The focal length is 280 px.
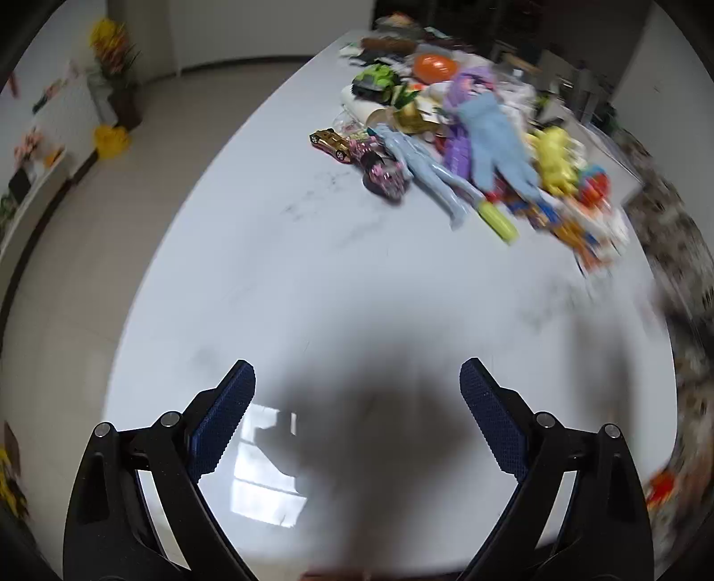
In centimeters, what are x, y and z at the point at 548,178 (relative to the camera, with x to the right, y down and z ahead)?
(25.2, -14.9, 28.3)

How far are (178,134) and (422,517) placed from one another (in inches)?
88.77

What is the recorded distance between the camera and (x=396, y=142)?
0.263 meters

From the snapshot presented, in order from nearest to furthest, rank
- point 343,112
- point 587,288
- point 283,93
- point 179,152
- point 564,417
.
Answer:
point 564,417, point 587,288, point 343,112, point 283,93, point 179,152

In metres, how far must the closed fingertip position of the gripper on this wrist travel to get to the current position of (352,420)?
0.070

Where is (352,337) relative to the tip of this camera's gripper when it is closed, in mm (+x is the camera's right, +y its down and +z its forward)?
(-5, 0, 72)

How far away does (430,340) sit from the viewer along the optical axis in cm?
21.0

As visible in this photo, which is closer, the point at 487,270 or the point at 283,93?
the point at 487,270

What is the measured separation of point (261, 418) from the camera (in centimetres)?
16.6

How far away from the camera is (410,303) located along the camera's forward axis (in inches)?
8.77

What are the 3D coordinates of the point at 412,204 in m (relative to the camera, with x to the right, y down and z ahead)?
(0.055, -0.090, 0.276)

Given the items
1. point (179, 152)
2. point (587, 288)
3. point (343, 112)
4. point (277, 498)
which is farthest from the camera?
point (179, 152)

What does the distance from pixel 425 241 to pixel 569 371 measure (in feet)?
0.664

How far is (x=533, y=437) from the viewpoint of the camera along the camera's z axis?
6.3cm

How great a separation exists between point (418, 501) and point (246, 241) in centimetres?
25.4

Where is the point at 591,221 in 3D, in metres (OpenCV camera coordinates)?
(0.327, -0.097, 0.277)

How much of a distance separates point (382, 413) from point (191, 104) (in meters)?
2.723

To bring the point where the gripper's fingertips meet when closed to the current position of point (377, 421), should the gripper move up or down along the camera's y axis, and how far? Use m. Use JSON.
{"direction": "down", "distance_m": 0.056}

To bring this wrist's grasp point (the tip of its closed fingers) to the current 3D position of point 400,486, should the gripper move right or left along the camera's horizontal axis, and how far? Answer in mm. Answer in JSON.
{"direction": "right", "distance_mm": 28}

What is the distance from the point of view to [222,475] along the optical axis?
142 mm

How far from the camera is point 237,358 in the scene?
183mm

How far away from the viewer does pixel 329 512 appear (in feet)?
0.462

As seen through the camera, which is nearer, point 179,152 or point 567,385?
point 567,385

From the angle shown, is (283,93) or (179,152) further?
(179,152)

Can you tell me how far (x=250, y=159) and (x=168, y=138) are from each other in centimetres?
193.0

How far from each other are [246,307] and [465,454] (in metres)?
0.203

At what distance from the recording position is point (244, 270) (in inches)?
8.53
